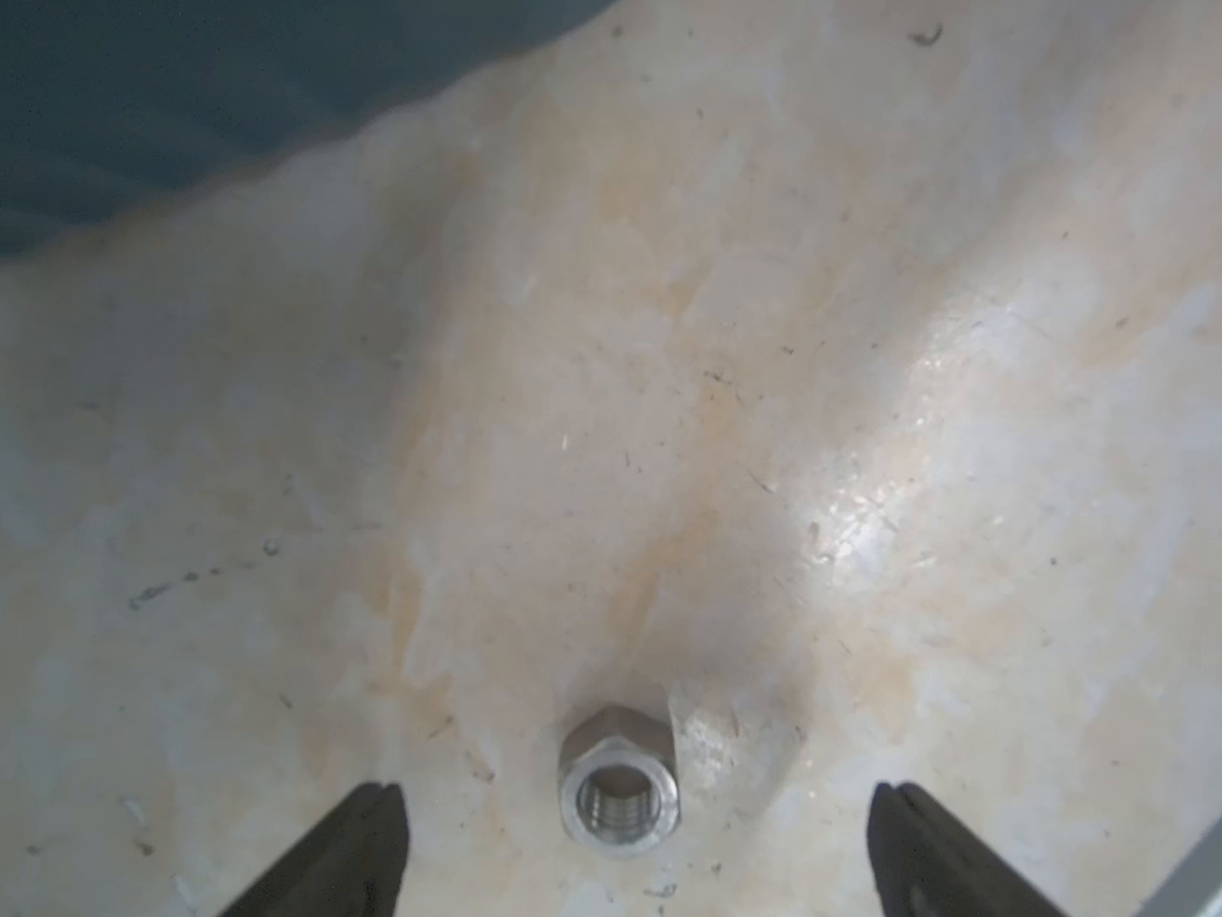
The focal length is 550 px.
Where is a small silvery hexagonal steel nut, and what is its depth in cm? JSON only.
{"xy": [614, 763], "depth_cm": 10.6}
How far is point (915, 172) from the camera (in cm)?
9.5
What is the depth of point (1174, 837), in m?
0.12
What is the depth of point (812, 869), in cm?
12.2
